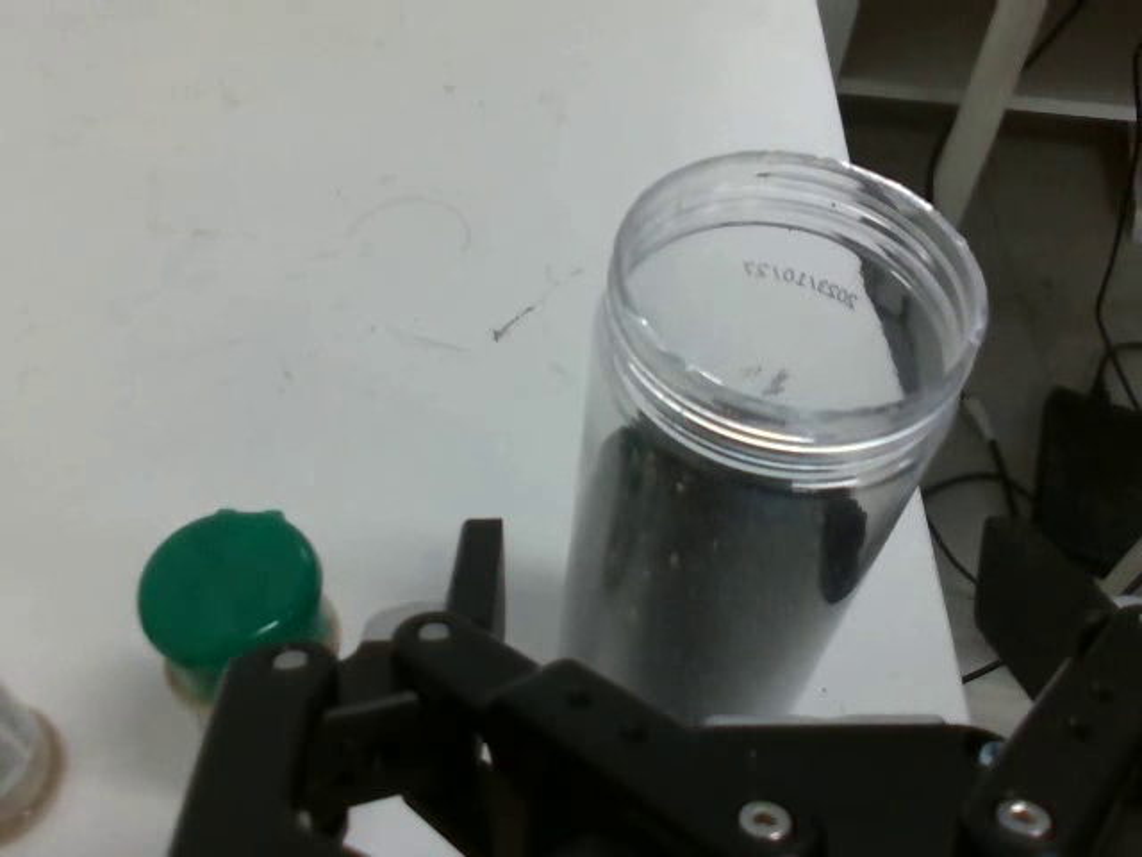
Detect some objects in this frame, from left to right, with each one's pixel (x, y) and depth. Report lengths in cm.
- clear plastic container: [31, 757]; 27.5 cm
- clear plastic container: [786, 345]; 19.3 cm
- black power adapter: [1089, 482]; 101.3 cm

